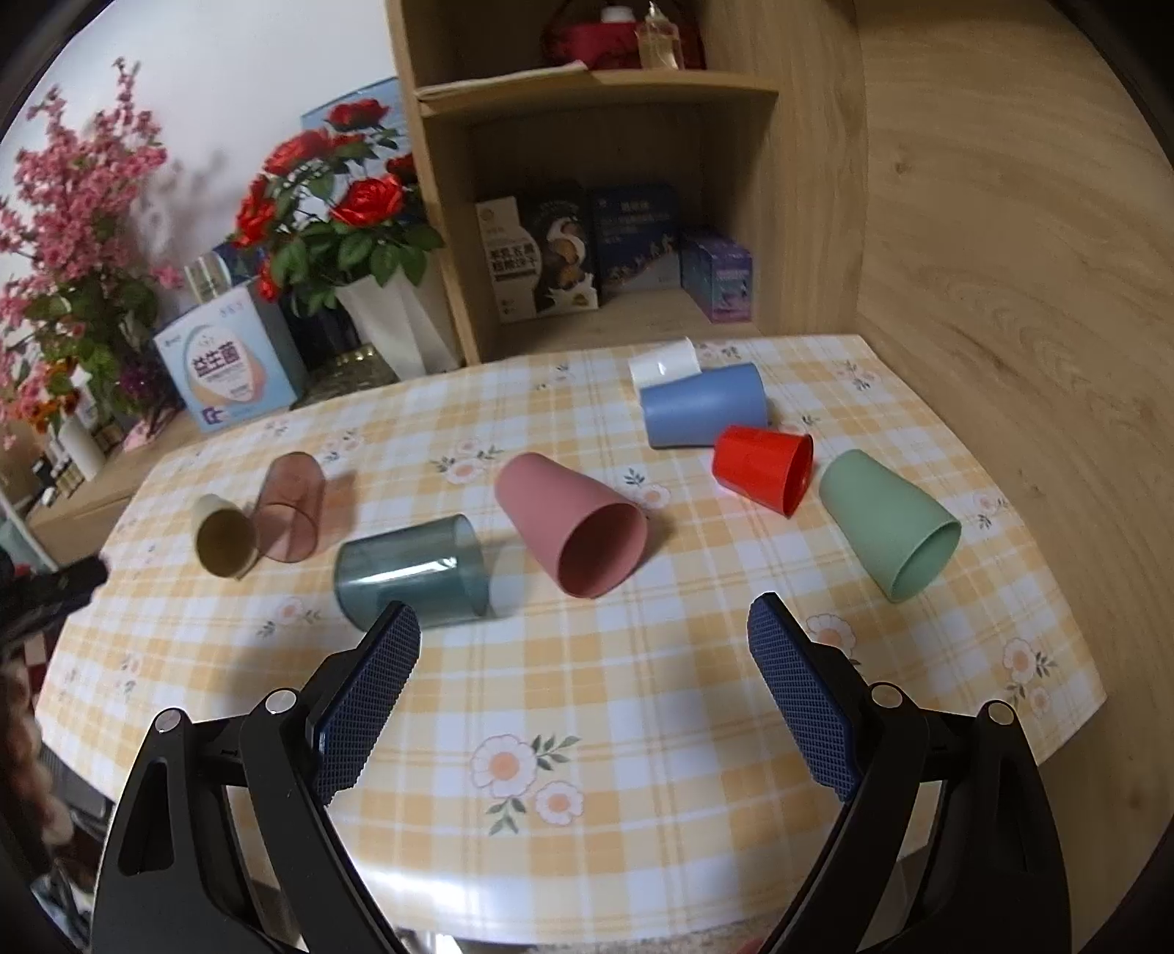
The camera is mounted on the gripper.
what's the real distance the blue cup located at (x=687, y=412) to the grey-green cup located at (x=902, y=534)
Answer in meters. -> 0.200 m
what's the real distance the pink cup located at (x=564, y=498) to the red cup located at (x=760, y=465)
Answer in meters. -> 0.145 m
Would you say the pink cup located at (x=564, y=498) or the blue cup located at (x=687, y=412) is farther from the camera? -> the blue cup
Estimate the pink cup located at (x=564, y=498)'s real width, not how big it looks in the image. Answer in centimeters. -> 6.2 cm
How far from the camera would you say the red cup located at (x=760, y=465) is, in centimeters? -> 30.9 cm
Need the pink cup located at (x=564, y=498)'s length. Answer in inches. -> 4.6 in
